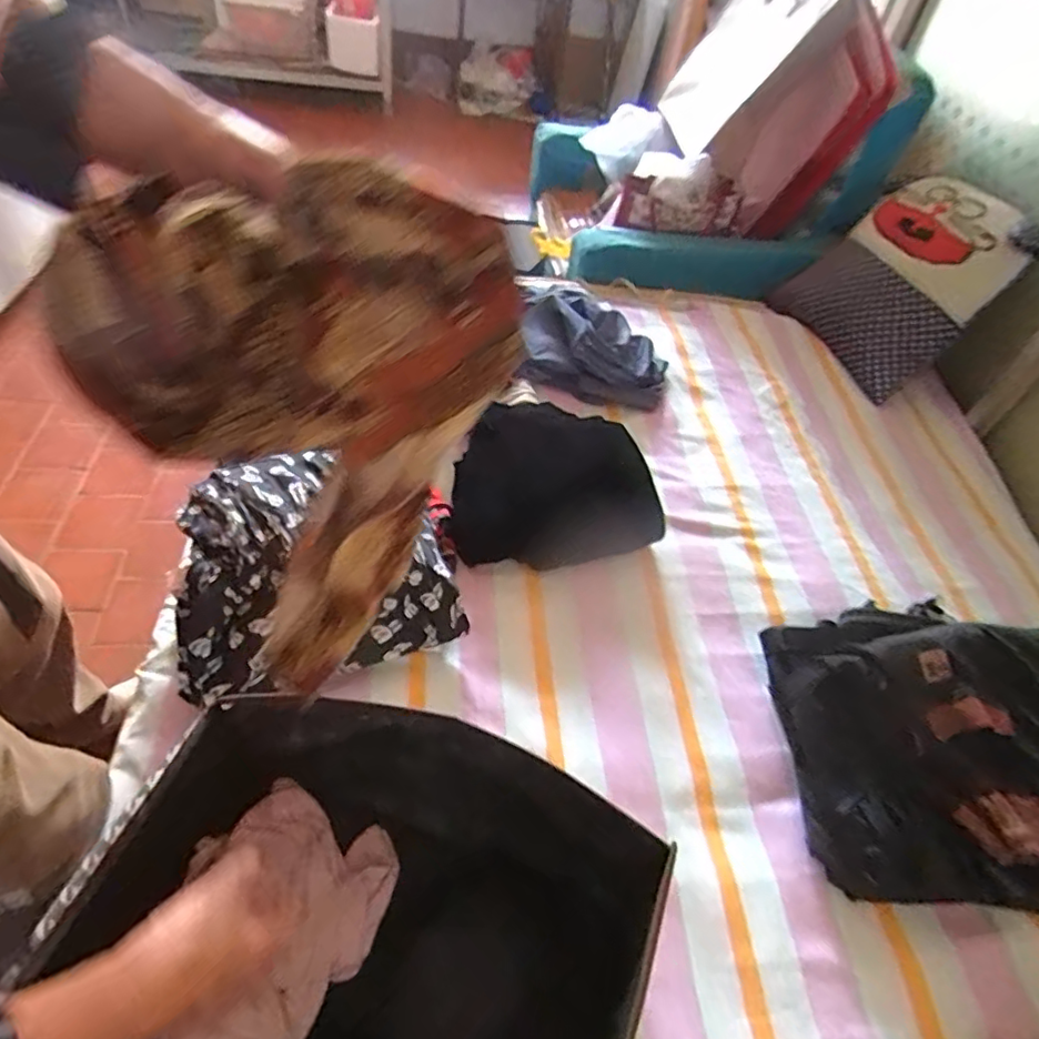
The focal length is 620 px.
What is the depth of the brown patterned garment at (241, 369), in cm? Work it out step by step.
Edges: (302, 158), (302, 696)
Real size ≈ 38.1 cm
Size in the image = 696 - 158 = 538 px
Depth = focal length × real size / size in the image = 620 × 38.1 / 538 = 43.9 cm
